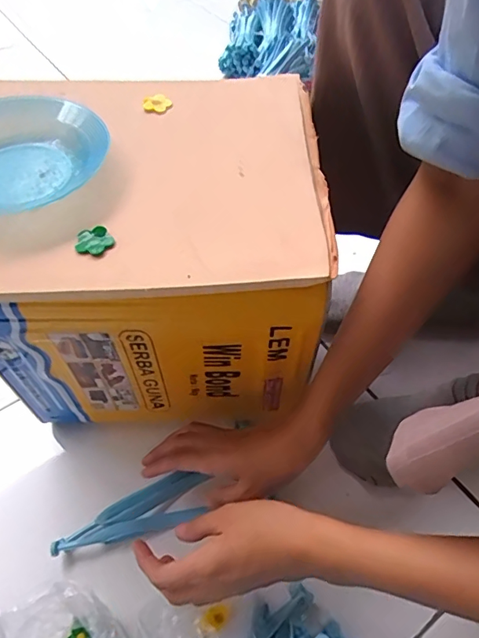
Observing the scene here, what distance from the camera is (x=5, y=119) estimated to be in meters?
0.339

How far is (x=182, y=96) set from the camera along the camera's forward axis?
1.257 feet

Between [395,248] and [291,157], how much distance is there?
0.340 feet

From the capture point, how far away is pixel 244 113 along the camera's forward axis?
379 mm

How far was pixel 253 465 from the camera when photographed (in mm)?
355

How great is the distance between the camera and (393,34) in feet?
1.056

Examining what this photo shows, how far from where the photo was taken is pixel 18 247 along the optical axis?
28.4 cm

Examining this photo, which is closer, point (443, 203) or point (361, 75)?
point (443, 203)

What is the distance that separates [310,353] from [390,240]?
10.5 centimetres

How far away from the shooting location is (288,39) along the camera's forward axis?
0.772 meters

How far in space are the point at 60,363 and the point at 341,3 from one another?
0.345 meters

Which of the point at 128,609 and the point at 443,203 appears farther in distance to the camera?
the point at 128,609

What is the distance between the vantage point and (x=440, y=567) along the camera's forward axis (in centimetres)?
26.0

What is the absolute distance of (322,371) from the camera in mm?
360

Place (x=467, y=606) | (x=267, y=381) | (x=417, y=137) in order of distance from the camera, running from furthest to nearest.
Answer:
(x=267, y=381) → (x=417, y=137) → (x=467, y=606)

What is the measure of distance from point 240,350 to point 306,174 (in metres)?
0.140

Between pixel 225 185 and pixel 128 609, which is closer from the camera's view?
pixel 225 185

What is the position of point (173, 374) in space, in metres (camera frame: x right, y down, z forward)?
(-0.055, 0.046, 0.385)

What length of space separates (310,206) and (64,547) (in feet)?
1.166

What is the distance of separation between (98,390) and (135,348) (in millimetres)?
86

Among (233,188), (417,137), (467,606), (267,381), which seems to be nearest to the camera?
(467,606)

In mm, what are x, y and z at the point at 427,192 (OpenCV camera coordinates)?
(129, -87, 309)

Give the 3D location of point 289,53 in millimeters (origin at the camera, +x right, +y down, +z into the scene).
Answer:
(86, -455, 771)
